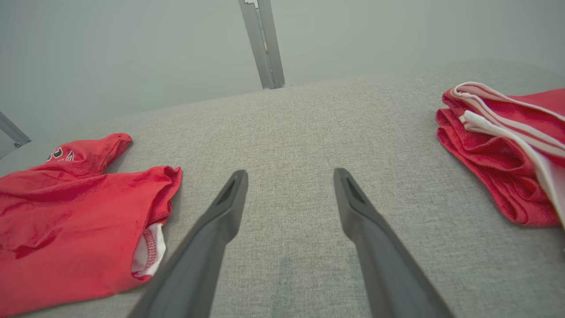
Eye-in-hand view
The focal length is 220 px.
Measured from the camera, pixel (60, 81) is 67.7 centimeters away.
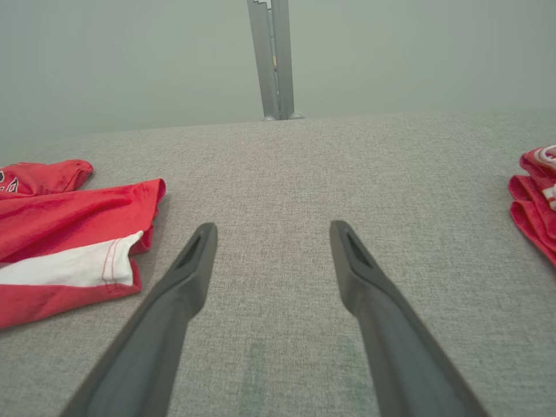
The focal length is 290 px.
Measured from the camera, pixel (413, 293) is 16.7 centimeters away.
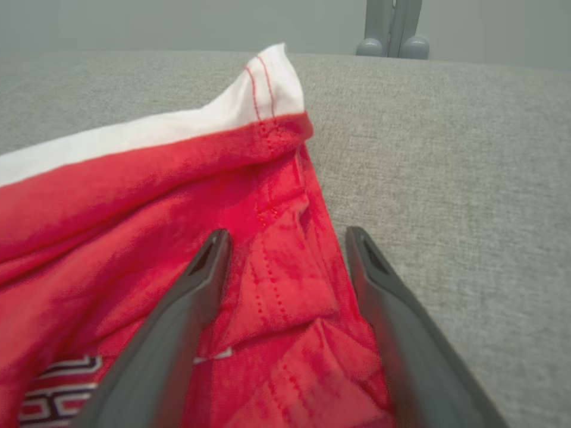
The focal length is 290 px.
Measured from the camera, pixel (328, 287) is 8.4 centimeters away.
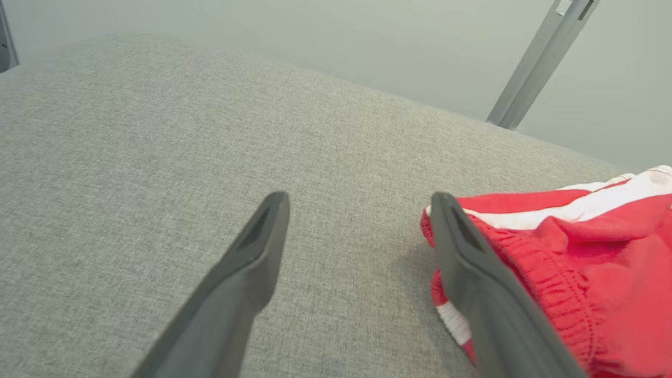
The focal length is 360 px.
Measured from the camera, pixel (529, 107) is 69.9 centimeters away.
